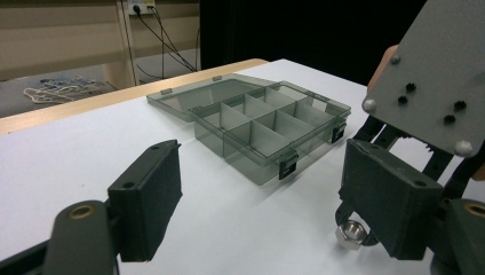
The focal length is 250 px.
The metal nut at x=350, y=233 is approximately 2.4 centimeters in width.
For the lid at x=177, y=100 versus the box, the deeper object is the lid.
Along the camera's viewing axis, the metal nut at x=350, y=233 is 20.3 centimeters out.
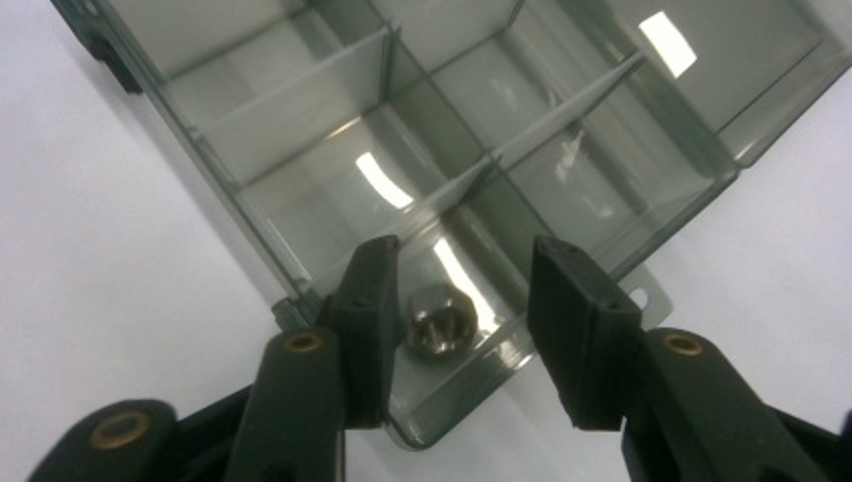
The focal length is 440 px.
The steel hex nut is approximately 2.1 centimeters in width.
Along the camera's viewing axis, the steel hex nut is 14.3 centimeters out.
